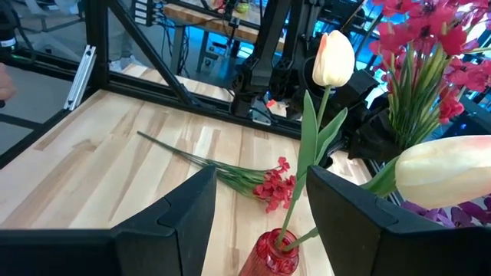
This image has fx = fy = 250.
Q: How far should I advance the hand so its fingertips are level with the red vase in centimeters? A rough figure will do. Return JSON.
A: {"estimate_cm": 10}
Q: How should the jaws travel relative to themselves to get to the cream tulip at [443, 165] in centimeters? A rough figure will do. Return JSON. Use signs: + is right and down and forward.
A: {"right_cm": 8, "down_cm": -1, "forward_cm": 0}
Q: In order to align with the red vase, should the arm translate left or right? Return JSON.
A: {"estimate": "right"}
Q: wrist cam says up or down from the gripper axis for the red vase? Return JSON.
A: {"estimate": "down"}
